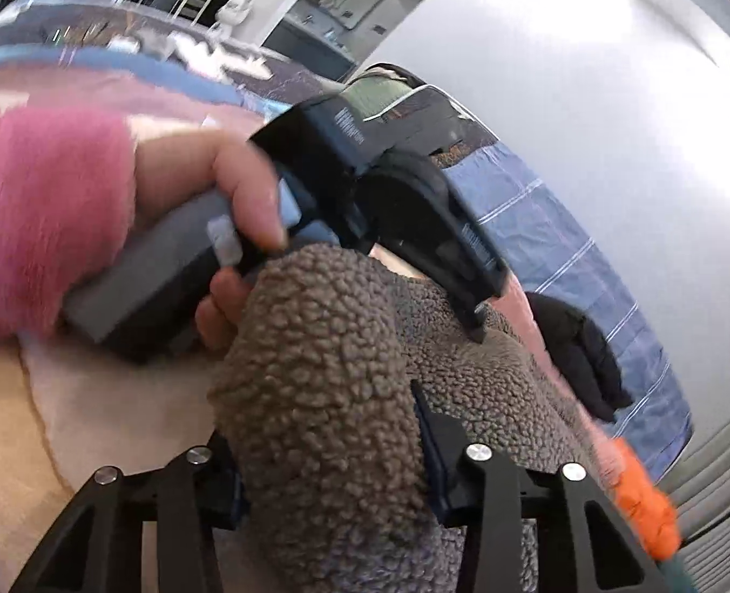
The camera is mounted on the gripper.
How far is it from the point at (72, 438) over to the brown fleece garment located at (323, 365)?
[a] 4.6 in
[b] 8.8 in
[a]
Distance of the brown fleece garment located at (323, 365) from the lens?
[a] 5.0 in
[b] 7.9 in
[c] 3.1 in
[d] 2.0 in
[c]
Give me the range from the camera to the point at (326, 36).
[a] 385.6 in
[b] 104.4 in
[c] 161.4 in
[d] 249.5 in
[b]
